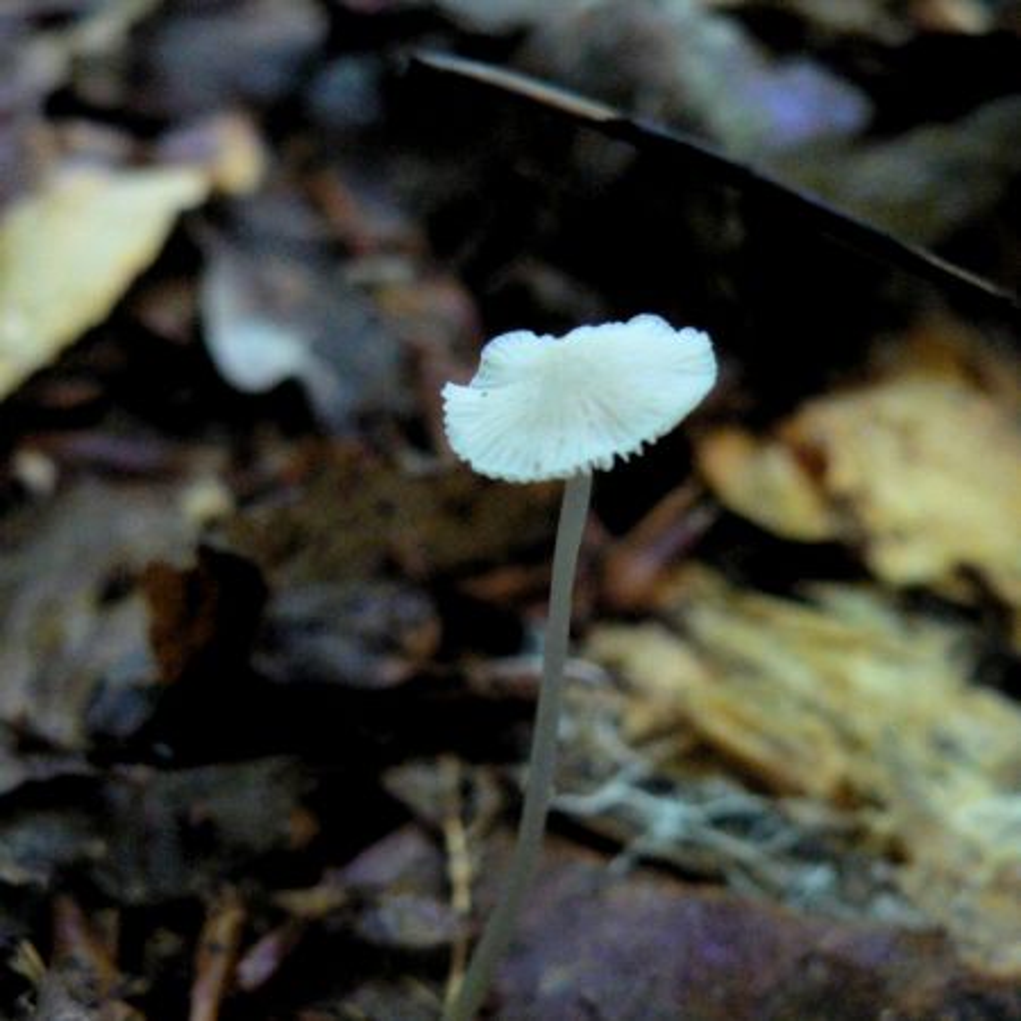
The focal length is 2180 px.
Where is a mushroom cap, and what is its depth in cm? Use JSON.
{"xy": [577, 398], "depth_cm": 11.7}
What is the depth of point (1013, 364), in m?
0.17
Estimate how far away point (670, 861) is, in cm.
14.0
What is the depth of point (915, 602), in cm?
15.6
